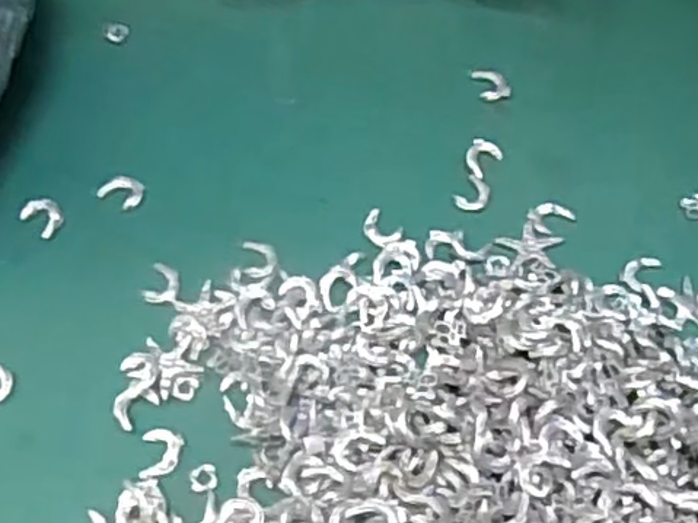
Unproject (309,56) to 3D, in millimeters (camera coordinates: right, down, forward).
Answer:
(-19, -100, 434)

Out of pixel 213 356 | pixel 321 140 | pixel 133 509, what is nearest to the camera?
pixel 133 509

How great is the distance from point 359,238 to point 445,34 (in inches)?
4.98

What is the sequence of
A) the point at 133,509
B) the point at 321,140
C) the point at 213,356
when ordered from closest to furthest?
the point at 133,509 → the point at 213,356 → the point at 321,140

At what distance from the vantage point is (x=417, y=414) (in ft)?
1.054

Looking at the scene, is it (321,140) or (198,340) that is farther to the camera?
(321,140)

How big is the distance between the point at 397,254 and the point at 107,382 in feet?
0.423

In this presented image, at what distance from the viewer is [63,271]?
38.0 cm

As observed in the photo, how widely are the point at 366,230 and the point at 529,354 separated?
0.310ft

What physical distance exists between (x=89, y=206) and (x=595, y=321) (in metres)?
0.224

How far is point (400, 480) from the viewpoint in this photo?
316mm

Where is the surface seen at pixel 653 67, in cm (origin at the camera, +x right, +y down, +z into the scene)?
(15.1, -9.6, 42.8)

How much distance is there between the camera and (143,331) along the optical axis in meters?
0.362

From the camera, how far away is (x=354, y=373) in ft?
1.125

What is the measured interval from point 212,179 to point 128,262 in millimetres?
53

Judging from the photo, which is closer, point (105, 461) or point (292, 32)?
point (105, 461)

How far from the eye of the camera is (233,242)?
38.4cm

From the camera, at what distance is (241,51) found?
17.20 inches

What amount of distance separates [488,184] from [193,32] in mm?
168

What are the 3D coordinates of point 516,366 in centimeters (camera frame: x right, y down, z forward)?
(6.4, 4.0, 33.2)

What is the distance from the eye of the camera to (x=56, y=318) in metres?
0.368

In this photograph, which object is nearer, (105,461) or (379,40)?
(105,461)

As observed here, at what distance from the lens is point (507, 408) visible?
323 mm
